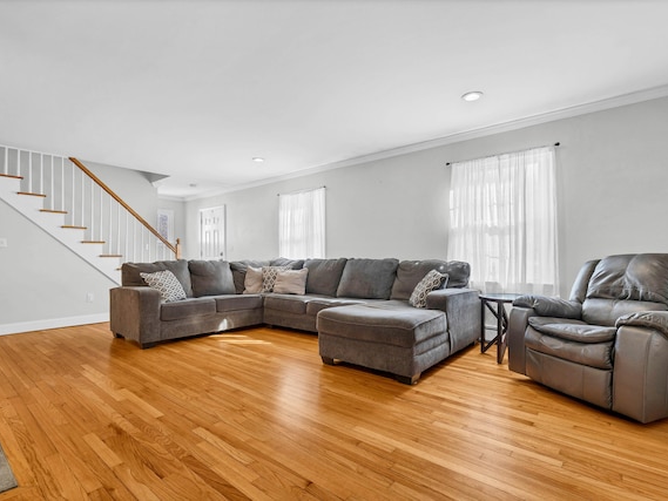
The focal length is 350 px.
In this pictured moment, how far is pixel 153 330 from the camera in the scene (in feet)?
12.3

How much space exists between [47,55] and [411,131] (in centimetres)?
346

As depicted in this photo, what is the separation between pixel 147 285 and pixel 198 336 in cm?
87

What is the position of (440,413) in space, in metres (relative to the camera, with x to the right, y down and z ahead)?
(0.66, 1.00, 2.13)

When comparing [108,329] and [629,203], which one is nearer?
[629,203]

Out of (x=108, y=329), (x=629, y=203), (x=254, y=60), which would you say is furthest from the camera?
(x=108, y=329)

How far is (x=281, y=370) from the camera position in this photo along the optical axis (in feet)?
9.72

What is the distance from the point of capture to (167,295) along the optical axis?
414 centimetres

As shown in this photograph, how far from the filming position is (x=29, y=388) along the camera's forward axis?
8.50ft

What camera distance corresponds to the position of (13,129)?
13.4ft

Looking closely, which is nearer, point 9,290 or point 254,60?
point 254,60

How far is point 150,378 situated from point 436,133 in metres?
3.95

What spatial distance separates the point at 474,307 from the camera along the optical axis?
3.61m

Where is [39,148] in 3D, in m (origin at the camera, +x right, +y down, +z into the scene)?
(-4.07, -1.41, 4.84)

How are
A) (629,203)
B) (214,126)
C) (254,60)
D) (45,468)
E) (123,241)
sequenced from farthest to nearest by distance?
1. (123,241)
2. (214,126)
3. (629,203)
4. (254,60)
5. (45,468)

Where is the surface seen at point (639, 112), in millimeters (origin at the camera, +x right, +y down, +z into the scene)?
(2834, -1286, 3195)

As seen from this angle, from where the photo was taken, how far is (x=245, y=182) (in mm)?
6957

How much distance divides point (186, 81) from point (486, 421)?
3409 mm

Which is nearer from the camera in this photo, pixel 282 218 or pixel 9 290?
pixel 9 290

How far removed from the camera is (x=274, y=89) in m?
3.14

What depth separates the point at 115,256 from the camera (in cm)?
551

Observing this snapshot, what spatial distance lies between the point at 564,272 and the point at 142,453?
12.6 ft

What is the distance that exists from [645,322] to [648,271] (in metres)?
0.89
